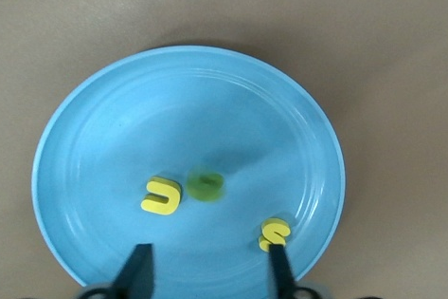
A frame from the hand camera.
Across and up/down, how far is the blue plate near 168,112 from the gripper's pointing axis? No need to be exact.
Move the gripper 3 cm to the left and 6 cm up.
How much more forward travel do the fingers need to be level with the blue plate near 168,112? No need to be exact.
Around 7 cm to go.
